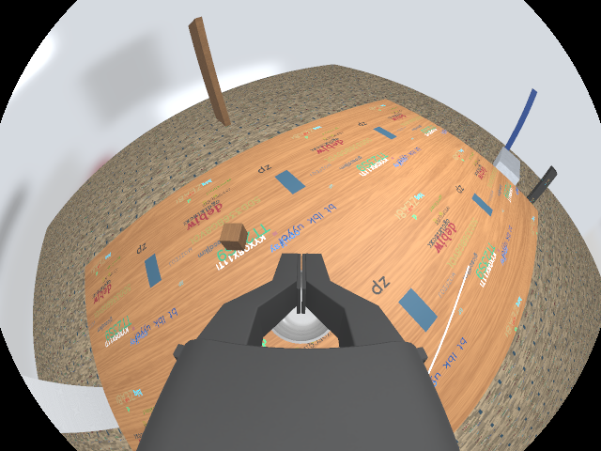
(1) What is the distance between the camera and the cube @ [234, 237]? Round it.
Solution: Approx. 11 in
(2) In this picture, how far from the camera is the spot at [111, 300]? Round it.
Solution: Approx. 10 in
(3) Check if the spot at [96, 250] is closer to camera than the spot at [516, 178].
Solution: No
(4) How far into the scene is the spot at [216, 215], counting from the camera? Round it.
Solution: Approx. 13 in
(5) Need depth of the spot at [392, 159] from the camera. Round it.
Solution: Approx. 16 in
